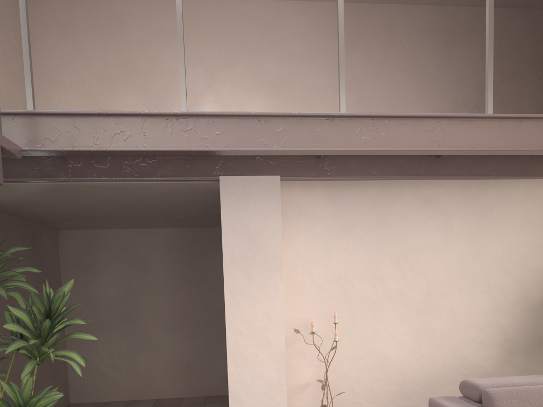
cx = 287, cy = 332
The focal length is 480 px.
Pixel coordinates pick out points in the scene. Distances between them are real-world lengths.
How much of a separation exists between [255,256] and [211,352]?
2.80 meters

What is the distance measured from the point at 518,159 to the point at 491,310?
112cm

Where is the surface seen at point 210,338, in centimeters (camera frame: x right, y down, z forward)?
(-93, 9, 580)

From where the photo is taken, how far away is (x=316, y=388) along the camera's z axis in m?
3.52

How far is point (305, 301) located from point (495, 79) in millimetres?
3833

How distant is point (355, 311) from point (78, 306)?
11.8 feet

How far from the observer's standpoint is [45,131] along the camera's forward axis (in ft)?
8.26

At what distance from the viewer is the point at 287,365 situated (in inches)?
137

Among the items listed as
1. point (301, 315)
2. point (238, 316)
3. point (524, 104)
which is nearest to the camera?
point (238, 316)

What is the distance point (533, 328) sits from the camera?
12.0ft

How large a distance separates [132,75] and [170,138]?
295cm

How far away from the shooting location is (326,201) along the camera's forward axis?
3412 millimetres

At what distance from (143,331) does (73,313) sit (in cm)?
82

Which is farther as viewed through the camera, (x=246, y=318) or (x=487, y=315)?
(x=487, y=315)

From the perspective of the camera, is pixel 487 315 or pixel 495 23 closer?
pixel 487 315

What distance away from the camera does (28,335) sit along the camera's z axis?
9.46 feet

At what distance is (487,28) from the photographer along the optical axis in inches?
108

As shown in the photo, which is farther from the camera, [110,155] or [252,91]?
[252,91]

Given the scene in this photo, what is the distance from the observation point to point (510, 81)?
533 cm

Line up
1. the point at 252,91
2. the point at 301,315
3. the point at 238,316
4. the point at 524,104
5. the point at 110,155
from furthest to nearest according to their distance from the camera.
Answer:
the point at 524,104 → the point at 252,91 → the point at 301,315 → the point at 238,316 → the point at 110,155

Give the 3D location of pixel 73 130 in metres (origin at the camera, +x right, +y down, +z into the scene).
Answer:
(-1.13, -1.06, 2.53)

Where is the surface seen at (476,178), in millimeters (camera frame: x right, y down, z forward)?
(1370, -1112, 3491)

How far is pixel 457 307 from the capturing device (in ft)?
11.8
